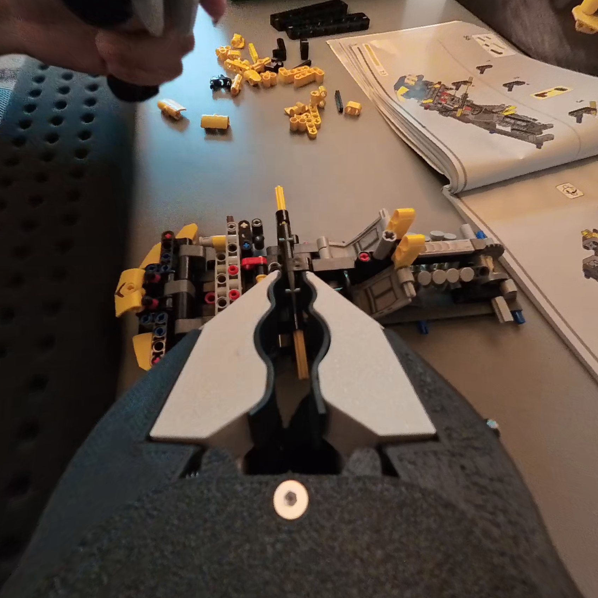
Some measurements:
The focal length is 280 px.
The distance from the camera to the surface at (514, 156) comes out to 0.227 metres.
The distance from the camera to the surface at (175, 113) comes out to 0.263 metres.
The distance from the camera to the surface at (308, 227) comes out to 0.216 metres.
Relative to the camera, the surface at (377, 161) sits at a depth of 0.252 metres.
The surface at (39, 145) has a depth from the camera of 0.215 metres.
